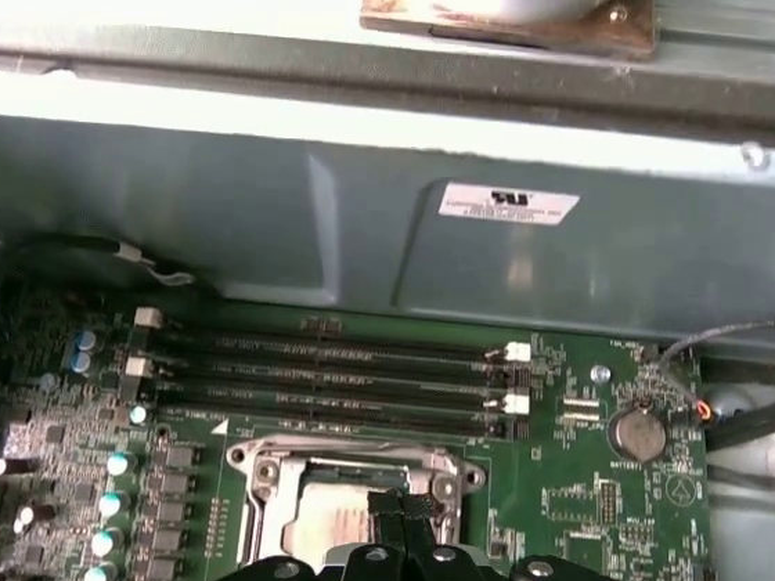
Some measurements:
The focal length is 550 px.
gripper aperture needed for the coin battery near (638, 433)? In inches, please. Just the number.
Answer: 0.9
Depth of the coin battery near (638, 433) from the viewer? In inches, please. Just the number.
Answer: 8.6
I want to know how far the cpu cover near (263, 469) is from the camera. In inches, please. Just the number.
Answer: 8.4
